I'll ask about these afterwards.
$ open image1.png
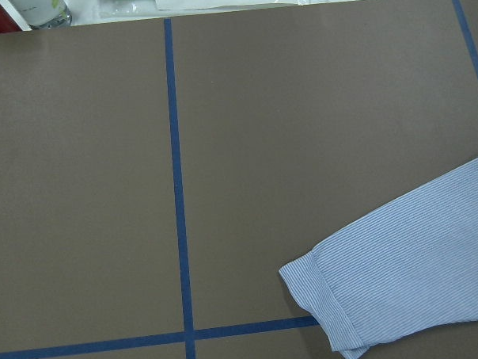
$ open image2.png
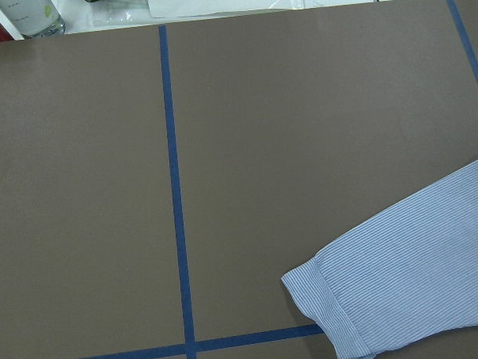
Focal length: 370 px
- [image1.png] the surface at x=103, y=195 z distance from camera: 43.3 cm
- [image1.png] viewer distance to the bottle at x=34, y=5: 54.9 cm
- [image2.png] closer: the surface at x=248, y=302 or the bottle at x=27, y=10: the surface at x=248, y=302
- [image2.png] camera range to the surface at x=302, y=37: 49.3 cm
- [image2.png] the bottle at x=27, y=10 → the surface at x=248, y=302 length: 51.8 cm
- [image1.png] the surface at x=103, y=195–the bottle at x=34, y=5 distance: 33.7 cm
